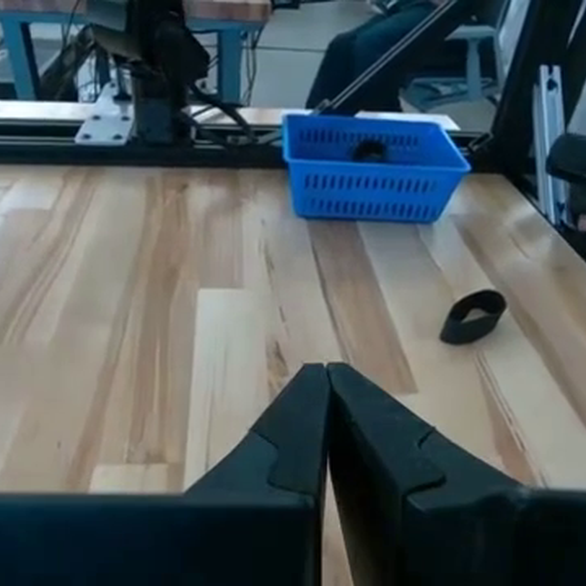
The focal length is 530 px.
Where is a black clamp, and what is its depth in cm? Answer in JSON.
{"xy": [464, 327], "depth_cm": 33.4}
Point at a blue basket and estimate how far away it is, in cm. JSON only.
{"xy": [399, 189], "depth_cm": 43.6}
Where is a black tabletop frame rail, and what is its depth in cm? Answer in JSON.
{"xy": [562, 31], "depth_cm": 48.0}
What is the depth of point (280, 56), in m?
3.601
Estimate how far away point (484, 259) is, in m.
0.424
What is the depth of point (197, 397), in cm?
29.5
